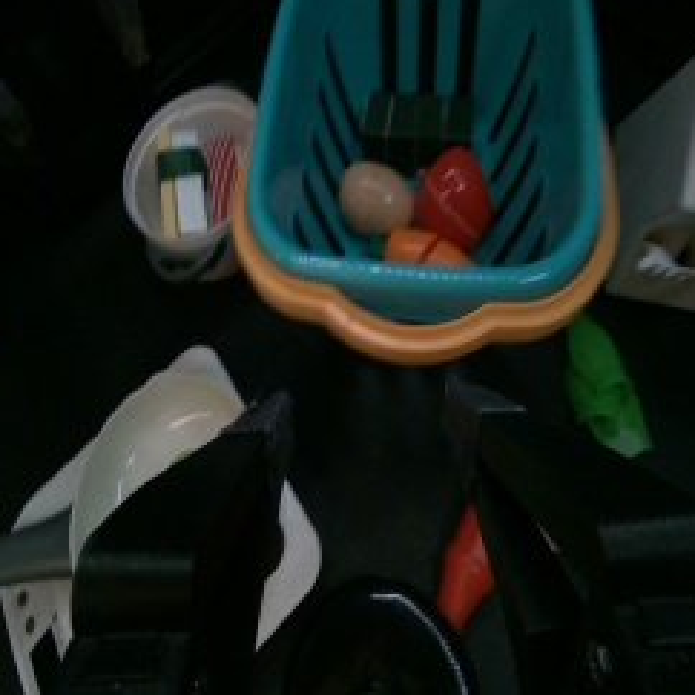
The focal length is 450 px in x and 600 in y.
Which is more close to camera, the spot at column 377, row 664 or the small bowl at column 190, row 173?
the spot at column 377, row 664

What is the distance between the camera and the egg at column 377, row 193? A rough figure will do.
approximately 32 centimetres

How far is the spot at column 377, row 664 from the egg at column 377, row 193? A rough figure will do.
approximately 22 centimetres

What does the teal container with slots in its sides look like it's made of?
Hard, shiny plastic

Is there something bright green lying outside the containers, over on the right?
Yes, a bright green object is lying on the dark surface at the right.

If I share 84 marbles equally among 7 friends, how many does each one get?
Each friend gets 12 marbles.

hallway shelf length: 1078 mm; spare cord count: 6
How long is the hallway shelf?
1078 mm

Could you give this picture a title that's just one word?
Playtime

